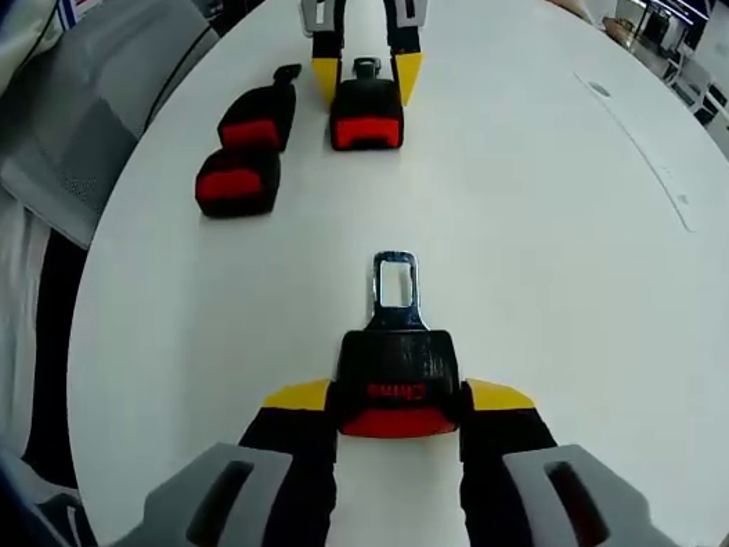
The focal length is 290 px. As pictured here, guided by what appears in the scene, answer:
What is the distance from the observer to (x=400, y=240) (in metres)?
0.174

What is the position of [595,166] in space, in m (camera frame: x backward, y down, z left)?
(-0.216, -0.107, -0.234)

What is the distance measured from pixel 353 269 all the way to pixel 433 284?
0.150 feet

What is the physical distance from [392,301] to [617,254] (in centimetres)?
18.9

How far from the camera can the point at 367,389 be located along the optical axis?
11.2cm

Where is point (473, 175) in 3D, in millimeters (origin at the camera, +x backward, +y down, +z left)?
(-200, -73, -81)

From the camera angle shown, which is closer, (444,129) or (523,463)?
(523,463)

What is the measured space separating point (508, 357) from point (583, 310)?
0.068 metres

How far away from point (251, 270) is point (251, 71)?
28.9cm

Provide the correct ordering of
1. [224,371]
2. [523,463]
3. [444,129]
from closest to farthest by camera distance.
[523,463]
[224,371]
[444,129]

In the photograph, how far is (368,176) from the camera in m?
0.197

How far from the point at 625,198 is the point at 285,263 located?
0.315 metres

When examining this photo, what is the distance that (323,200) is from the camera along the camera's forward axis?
187mm

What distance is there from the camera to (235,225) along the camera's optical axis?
18.0 cm

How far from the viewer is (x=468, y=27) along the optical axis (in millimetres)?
363

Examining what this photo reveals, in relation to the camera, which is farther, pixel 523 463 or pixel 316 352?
pixel 316 352

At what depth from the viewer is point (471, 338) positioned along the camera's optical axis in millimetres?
147

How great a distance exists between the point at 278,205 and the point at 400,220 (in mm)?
81

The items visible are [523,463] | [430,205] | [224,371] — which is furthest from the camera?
[430,205]

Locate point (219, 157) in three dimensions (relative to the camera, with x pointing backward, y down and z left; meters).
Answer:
(-0.162, -0.073, 0.094)

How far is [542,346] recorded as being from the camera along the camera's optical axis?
0.469 feet

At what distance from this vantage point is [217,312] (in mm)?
153

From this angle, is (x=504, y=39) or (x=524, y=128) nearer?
(x=524, y=128)
